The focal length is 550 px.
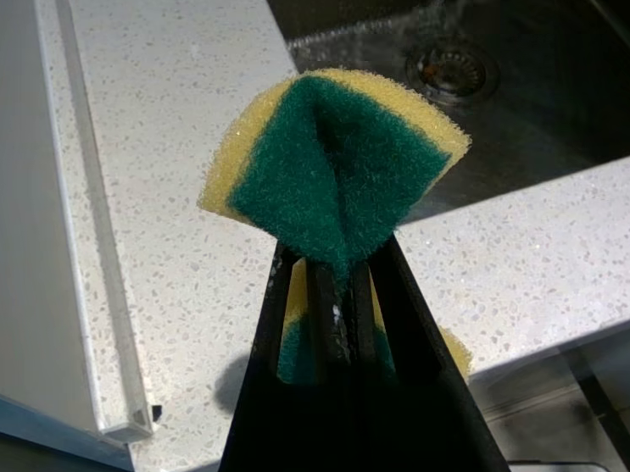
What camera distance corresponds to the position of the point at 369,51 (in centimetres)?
73.2

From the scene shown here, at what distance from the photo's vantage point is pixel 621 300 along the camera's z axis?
336 mm

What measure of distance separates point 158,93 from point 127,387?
0.744 ft

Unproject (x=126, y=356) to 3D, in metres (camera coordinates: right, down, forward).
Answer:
(-0.099, 0.063, 0.283)

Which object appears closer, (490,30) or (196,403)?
(196,403)

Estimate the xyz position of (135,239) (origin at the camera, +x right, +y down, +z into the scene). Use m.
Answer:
(-0.115, 0.002, 0.344)

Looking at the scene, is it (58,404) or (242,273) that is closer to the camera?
(58,404)

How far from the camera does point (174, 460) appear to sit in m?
0.286

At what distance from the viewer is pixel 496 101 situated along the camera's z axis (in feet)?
2.296

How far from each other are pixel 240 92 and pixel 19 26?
0.150 meters

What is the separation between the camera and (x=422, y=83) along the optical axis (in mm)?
714

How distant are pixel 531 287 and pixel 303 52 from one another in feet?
1.603

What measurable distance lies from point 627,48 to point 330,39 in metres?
0.389

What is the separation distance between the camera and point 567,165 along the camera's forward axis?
2.153 feet

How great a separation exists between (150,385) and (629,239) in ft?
1.007

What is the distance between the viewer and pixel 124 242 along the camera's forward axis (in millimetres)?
343

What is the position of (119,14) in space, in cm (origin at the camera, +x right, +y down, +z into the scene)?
(-16.0, -18.1, 44.2)

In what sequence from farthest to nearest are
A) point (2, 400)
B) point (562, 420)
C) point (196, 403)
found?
point (562, 420) > point (196, 403) > point (2, 400)

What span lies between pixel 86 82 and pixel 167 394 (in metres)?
0.245

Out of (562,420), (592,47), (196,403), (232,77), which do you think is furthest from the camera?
(562,420)

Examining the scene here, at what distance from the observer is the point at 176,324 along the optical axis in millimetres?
319

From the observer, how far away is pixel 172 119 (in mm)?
391
